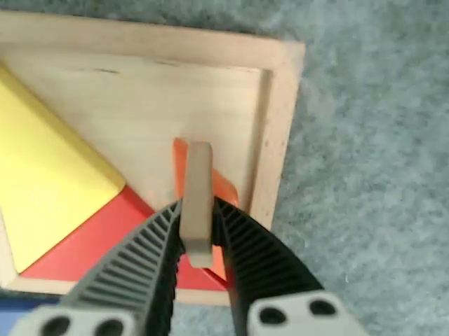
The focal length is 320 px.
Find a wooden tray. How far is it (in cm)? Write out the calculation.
Pixel: (135, 87)
Endpoints: (41, 99), (288, 136)
Apparent span = √((288 − 41)² + (136 − 99)²) = 250 px
Real span ≈ 9.4 cm
Distance = focal length × real span ÷ apparent span = 320 × 9.4 ÷ 250 = 12.0 cm
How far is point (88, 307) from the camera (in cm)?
7.7
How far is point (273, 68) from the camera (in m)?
0.113
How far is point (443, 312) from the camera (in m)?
0.167
